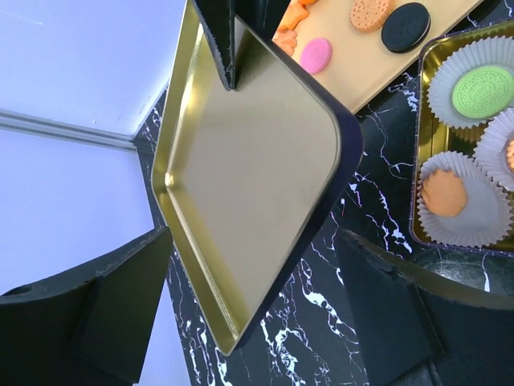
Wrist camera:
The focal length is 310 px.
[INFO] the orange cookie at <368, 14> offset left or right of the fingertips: right: 121 mm
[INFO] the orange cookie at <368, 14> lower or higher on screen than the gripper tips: higher
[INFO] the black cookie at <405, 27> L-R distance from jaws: right: 149 mm
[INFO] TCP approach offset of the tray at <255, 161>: 42 mm
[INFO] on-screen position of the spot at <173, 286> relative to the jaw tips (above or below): below
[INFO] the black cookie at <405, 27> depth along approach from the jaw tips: 249 mm
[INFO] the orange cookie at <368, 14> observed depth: 342 mm
